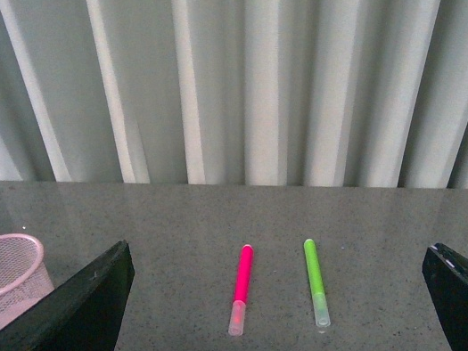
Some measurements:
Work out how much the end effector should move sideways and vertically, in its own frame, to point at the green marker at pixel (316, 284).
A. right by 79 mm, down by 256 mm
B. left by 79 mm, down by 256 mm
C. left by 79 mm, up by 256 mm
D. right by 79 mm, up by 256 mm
A. right by 79 mm, down by 256 mm

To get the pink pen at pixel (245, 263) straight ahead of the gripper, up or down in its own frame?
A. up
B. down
B. down

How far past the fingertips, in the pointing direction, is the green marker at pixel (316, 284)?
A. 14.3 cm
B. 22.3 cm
B. 22.3 cm

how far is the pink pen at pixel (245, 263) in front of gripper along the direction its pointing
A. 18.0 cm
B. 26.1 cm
B. 26.1 cm

